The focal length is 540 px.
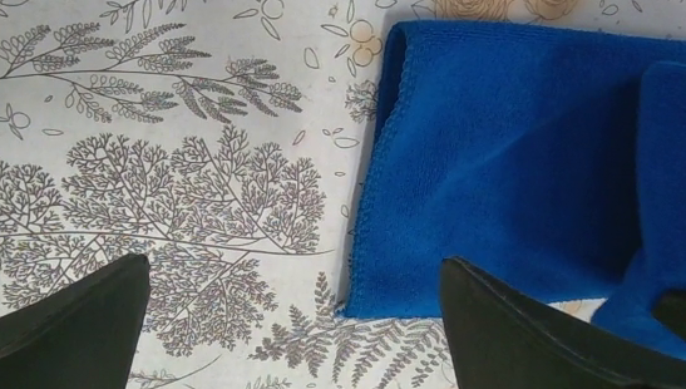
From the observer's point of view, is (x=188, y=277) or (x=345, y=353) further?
(x=345, y=353)

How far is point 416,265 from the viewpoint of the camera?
26.1cm

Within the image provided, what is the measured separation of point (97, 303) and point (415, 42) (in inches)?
5.91

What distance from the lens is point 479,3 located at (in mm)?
225

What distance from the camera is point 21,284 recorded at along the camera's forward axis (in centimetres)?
19.9

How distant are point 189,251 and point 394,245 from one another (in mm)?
93

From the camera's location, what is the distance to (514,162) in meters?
0.261

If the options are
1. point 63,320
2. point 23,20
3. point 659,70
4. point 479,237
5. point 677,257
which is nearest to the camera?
point 63,320

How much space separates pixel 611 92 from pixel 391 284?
0.449ft

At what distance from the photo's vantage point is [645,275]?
0.706 feet

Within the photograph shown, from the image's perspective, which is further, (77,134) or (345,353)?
(345,353)

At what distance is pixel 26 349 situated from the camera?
3.12 inches

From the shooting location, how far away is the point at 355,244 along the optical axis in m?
0.245

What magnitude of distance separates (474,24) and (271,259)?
129 mm

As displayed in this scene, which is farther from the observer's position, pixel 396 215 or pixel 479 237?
pixel 479 237

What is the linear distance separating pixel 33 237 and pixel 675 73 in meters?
0.265

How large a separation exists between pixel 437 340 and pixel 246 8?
198 millimetres

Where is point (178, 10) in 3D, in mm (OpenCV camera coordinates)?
(-57, -64, 183)

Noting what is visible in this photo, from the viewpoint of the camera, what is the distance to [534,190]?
10.70 inches

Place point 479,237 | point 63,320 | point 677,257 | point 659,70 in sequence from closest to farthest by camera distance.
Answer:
1. point 63,320
2. point 677,257
3. point 659,70
4. point 479,237

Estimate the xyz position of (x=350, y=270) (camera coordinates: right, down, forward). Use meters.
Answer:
(0.003, 0.035, 0.250)

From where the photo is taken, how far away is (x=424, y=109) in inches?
9.03

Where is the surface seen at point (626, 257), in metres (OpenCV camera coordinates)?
(0.154, 0.034, 0.305)
